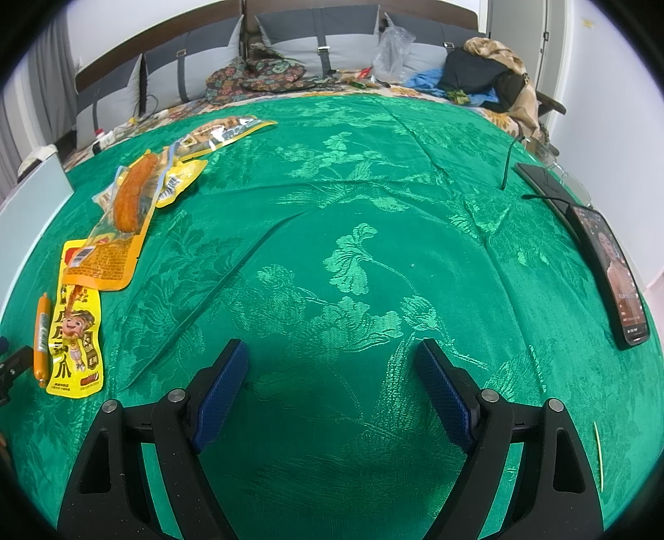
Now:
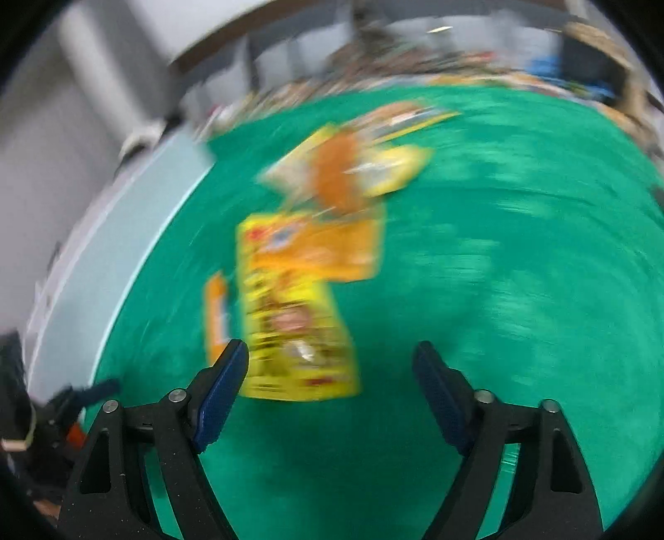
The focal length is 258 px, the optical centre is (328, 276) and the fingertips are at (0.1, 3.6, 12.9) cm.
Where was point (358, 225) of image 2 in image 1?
[131, 241]
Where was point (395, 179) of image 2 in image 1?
[171, 192]
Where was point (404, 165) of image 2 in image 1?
[183, 178]
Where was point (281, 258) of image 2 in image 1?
[76, 275]
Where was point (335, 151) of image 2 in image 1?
[135, 173]
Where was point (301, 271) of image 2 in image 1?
[86, 286]
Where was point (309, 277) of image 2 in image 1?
[90, 290]
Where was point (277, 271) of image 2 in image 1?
[71, 287]
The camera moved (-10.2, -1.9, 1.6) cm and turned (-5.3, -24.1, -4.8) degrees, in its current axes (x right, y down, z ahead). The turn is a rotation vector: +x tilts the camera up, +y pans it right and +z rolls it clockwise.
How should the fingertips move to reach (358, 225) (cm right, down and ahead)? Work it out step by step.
Same point in image 1: (131, 241)
Lens distortion: too large to triangulate
Depth by eye ≈ 20.2 cm
Right of the camera = (x - centre x) · depth / focal length = (358 - 328) · 20.2 / 258 = 2.3 cm
Down from the camera = (y - centre y) · depth / focal length = (225 - 276) · 20.2 / 258 = -4.0 cm
From the fingertips = (right, down, depth) - fingertips = (2.3, -4.0, 20.2) - (0.1, 3.6, 12.9) = (2.2, -7.6, 7.3) cm
If I closed now, would that point be between the fingertips? no
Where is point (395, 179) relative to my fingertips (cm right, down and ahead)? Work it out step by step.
Same point in image 1: (171, 192)
Lens distortion: too large to triangulate
Depth by eye ≈ 21.3 cm
Right of the camera ≈ 5.9 cm
Down from the camera ≈ -8.7 cm
From the fingertips = (right, down, depth) - fingertips = (5.9, -8.7, 21.3) - (0.1, 3.6, 12.9) = (5.8, -12.3, 8.4) cm
If I closed now, would that point be between the fingertips? no
